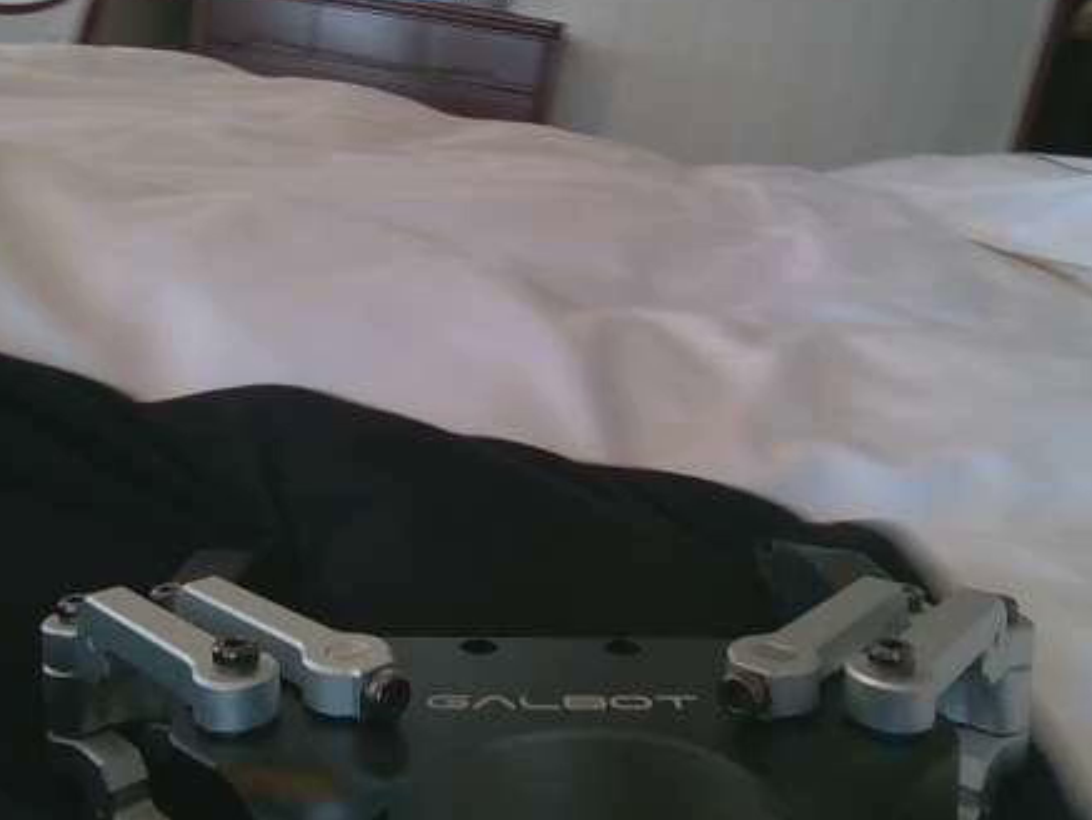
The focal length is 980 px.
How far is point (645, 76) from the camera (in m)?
3.423
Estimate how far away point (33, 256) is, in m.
0.302
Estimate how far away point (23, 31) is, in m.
3.461
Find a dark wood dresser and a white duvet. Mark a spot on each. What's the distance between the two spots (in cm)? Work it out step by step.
Dark wood dresser: at (473, 61), depth ≈ 300.6 cm
White duvet: at (1018, 358), depth ≈ 35.5 cm
Difference across the image ≈ 86.7 cm
Depth difference = 300.6 - 35.5 = 265.1 cm
Total distance = √(difference across the image² + depth difference²) = √(86.7² + 265.1²) = 278.9 cm
